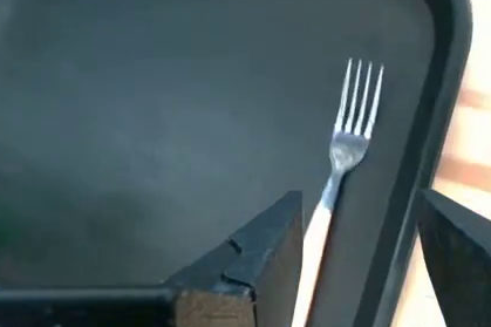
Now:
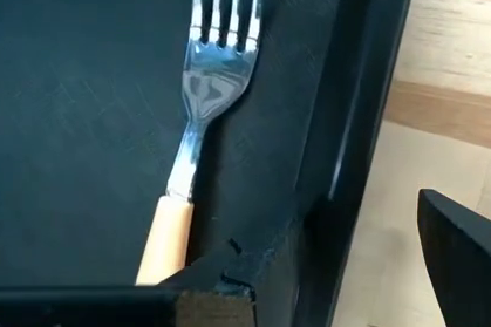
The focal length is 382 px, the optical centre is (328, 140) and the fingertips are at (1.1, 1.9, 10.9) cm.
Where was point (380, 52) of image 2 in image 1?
[435, 140]
